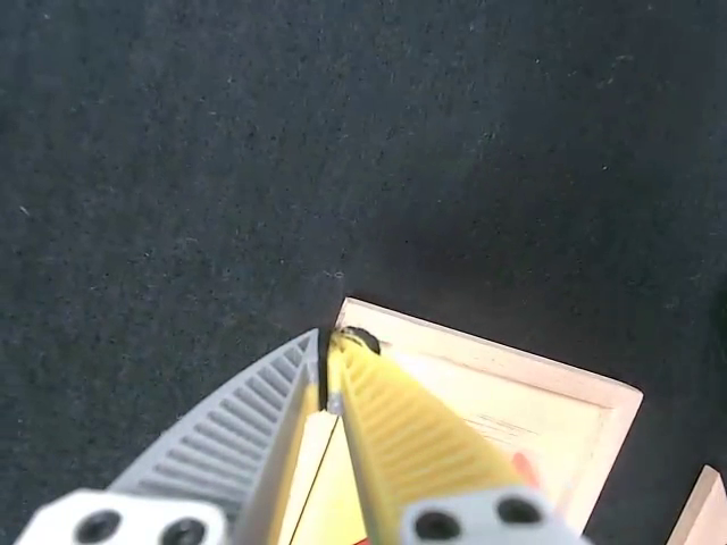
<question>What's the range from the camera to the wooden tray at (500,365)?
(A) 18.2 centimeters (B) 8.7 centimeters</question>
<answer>A</answer>
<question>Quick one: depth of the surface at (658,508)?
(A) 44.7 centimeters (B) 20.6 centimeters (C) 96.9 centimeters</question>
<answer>B</answer>
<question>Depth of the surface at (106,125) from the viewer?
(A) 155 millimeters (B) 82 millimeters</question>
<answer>A</answer>
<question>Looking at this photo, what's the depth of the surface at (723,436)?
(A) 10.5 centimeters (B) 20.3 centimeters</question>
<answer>B</answer>
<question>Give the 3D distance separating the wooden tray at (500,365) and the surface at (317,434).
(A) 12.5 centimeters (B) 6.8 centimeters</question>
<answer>B</answer>
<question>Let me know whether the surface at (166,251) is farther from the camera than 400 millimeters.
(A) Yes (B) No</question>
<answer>B</answer>
